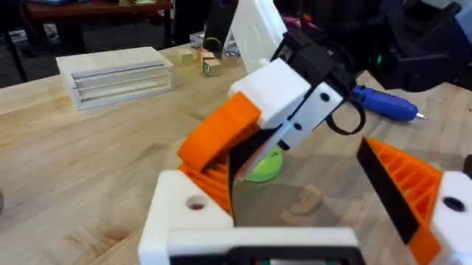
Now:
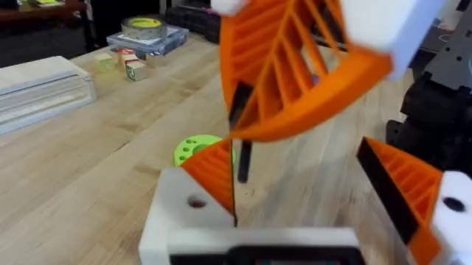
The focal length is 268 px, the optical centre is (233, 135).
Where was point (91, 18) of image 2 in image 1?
[172, 17]
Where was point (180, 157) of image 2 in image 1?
hidden
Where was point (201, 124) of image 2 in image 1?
hidden
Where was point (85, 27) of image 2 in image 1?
[166, 25]
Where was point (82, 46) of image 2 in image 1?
[161, 41]
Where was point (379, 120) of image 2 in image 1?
[457, 151]
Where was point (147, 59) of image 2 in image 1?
[222, 59]
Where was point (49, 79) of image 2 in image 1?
[140, 65]
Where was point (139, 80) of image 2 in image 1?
[212, 76]
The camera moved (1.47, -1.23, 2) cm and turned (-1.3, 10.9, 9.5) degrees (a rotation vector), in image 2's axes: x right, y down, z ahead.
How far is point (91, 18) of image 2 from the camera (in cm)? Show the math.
Same point in image 1: (172, 17)
Lens distortion: small
Corrected for the turn = (172, 17) rotated by (1.3, -10.9, -9.5) degrees = (93, 18)
Disparity in x = 93 - 91 = 2 px, too small to triangulate
Depth by eye: about 242.1 cm
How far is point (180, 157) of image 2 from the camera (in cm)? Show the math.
Same point in image 1: hidden, so can't triangulate
Depth by eye: about 38.0 cm
